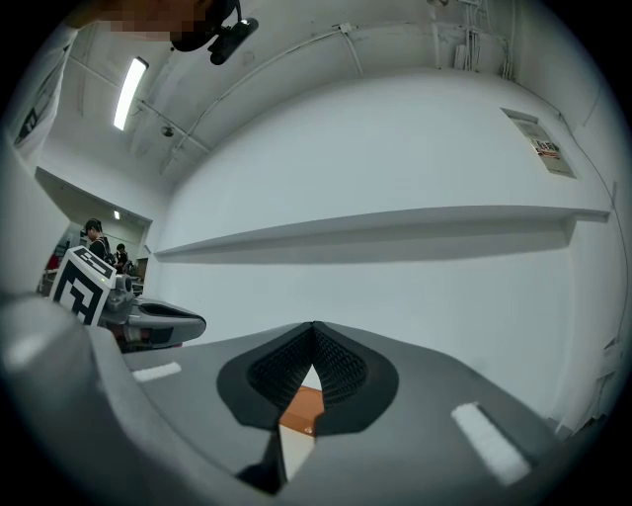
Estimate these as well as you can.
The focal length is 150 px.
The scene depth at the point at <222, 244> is 103 centimeters.
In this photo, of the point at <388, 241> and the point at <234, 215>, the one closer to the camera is the point at <388, 241>.
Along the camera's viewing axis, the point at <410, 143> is 50 centimeters out.
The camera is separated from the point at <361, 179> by 55 centimeters.
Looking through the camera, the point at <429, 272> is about 49 centimeters away.
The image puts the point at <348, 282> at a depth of 62 centimeters.
